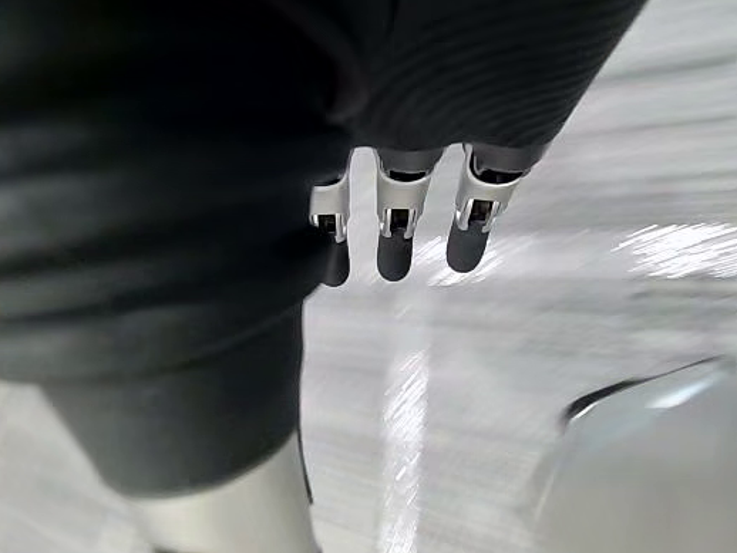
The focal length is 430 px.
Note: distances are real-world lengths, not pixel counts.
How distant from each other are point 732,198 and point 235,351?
570 millimetres

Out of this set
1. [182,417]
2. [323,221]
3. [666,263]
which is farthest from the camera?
[666,263]

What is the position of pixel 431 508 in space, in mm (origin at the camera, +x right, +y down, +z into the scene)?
(83, 300, 535)

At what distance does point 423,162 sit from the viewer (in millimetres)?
135

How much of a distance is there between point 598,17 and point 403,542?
614 mm

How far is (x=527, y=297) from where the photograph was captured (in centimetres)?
52.5

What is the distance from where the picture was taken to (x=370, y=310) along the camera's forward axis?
0.617 metres

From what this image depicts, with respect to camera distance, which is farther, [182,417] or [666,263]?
[666,263]

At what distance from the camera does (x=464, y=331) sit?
553 mm

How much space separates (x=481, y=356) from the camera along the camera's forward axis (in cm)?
53.9

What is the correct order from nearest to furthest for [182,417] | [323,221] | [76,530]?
[182,417] → [323,221] → [76,530]

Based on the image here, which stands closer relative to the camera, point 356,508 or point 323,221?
point 323,221

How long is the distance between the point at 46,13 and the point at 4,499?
1403 mm

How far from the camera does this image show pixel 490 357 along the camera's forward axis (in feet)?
1.751

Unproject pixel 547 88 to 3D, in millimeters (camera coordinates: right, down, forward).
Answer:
(32, -34, 82)

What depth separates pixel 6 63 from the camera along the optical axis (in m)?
0.036

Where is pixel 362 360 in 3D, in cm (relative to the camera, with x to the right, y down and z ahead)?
(-0.8, 12.1, 61.1)

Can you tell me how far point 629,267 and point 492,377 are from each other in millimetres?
195

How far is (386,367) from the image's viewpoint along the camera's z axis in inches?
23.34

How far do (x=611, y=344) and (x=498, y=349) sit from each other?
121 mm

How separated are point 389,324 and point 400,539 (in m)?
0.286

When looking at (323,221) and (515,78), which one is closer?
(515,78)

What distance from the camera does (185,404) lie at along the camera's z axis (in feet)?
0.178
